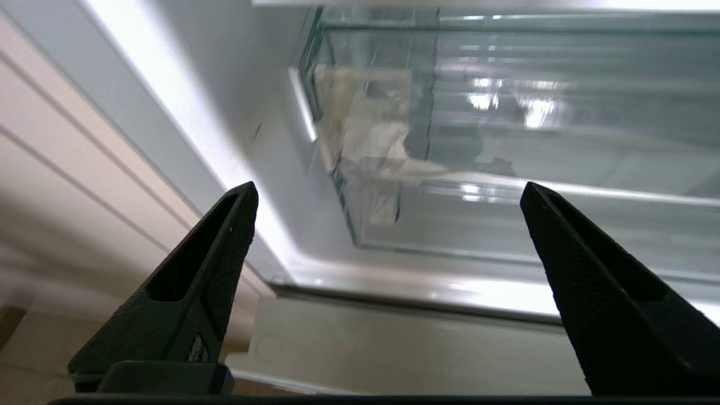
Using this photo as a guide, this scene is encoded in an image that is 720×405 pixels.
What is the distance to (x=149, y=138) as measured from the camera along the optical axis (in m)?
0.15

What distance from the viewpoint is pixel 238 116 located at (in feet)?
0.51

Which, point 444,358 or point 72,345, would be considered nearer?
point 444,358

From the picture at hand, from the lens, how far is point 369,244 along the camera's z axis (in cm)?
26.1

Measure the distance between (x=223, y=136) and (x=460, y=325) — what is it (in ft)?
0.71

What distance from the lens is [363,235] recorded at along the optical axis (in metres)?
0.26

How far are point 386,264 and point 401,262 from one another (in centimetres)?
1.1

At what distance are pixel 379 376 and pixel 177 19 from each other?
0.25 meters

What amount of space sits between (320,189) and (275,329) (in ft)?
0.42

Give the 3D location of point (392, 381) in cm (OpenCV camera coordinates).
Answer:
(2.1, 13.1, 26.0)

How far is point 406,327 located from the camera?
27.7 cm

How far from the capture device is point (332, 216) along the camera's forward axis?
24.6 centimetres

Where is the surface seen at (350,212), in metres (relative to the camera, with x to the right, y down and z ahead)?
(-0.008, 0.010, 0.250)

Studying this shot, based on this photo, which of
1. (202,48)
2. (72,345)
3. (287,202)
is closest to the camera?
(202,48)

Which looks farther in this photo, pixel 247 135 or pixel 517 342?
pixel 517 342

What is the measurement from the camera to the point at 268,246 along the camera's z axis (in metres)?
0.26

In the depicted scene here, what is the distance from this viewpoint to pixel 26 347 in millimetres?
1056

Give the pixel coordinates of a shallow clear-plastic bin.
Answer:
(450,168)
